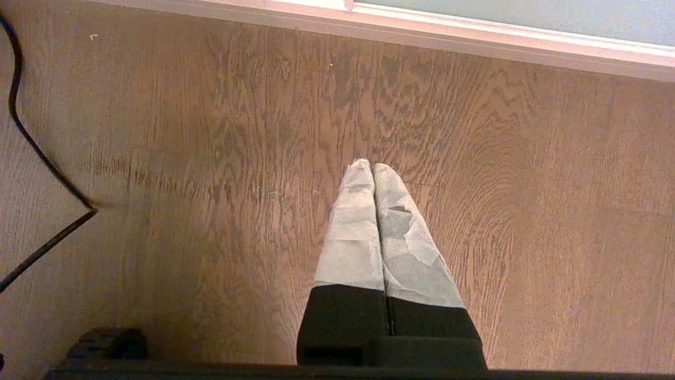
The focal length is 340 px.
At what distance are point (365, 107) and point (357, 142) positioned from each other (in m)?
0.060

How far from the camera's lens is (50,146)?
0.567 meters

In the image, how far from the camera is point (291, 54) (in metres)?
0.561

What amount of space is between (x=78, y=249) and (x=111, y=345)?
0.191 meters

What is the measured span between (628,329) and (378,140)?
0.592m

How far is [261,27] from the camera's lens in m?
0.556

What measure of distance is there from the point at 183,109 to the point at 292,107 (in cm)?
18.3

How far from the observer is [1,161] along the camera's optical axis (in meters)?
0.566

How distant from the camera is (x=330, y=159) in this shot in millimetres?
579

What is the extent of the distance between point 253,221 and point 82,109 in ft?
1.125

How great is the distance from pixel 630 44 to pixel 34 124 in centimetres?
93.4

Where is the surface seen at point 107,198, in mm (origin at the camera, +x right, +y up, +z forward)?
(-399, -13, 576)

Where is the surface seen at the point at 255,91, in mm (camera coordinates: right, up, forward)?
(-141, 166, 565)

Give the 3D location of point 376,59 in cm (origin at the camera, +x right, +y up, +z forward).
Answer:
(6.2, 21.9, 56.4)

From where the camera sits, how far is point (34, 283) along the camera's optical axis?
58.3 centimetres

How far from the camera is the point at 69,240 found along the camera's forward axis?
57.9cm

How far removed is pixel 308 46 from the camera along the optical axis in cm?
56.0

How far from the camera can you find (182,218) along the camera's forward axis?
0.582 m
